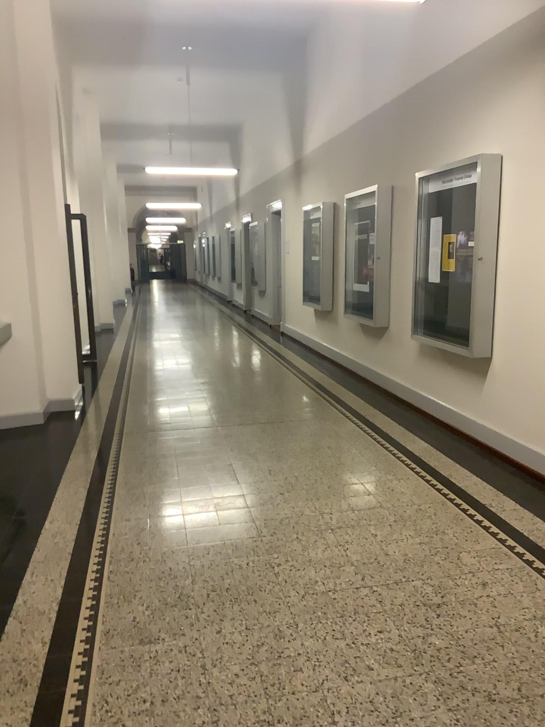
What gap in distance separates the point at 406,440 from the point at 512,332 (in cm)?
118

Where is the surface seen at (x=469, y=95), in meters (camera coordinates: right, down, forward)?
(1.49, -2.03, 4.58)

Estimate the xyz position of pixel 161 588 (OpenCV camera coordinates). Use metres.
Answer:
(-0.51, 1.04, 2.82)

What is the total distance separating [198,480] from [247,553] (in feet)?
3.60

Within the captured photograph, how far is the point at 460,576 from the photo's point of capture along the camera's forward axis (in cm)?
289

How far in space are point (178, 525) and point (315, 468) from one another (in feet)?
4.03

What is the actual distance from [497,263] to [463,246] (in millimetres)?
452

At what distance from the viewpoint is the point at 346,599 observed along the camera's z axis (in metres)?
2.71

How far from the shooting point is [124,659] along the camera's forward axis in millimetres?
2337

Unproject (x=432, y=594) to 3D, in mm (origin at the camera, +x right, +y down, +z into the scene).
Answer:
(719, 1037, 2749)

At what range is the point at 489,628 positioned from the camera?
98.6 inches

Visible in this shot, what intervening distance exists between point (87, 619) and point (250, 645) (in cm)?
72

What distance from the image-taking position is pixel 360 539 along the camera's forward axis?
327 centimetres

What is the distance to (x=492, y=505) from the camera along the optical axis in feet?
12.0

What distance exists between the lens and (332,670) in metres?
2.27

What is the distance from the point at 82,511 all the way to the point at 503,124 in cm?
383

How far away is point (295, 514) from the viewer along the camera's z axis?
11.8 ft

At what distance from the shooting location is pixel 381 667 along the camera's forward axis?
7.49 ft
